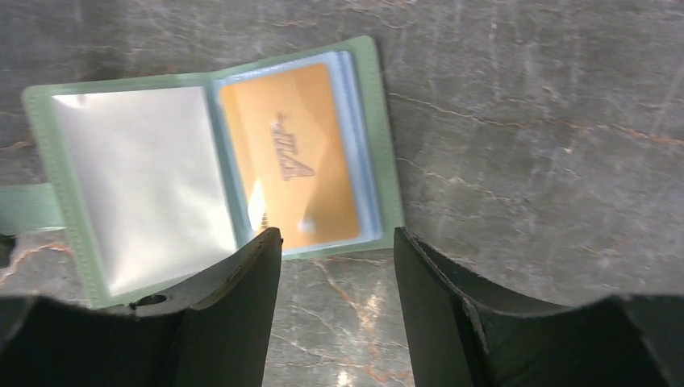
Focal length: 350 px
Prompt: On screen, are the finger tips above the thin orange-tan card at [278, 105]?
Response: no

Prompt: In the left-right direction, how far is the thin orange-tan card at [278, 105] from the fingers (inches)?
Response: left by 1.1

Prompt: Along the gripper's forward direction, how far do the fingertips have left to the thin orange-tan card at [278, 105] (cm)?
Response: 6.0

